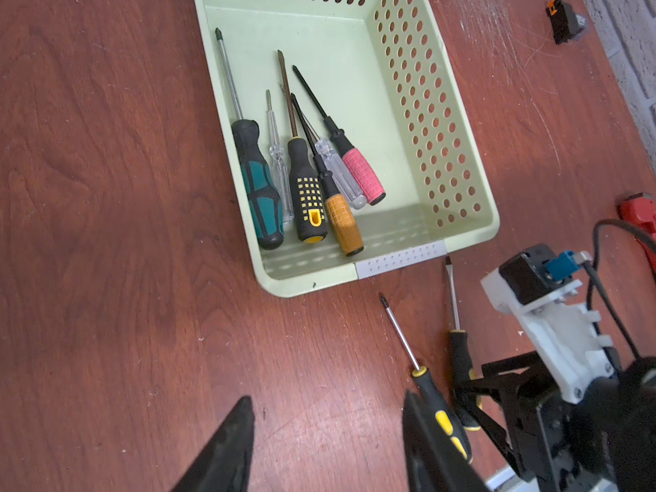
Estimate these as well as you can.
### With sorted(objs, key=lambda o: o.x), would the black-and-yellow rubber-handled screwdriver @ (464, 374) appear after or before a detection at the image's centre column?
after

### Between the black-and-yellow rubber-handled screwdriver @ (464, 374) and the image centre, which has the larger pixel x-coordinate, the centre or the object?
the object

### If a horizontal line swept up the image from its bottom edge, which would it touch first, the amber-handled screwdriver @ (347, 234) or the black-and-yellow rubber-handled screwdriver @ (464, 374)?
the black-and-yellow rubber-handled screwdriver

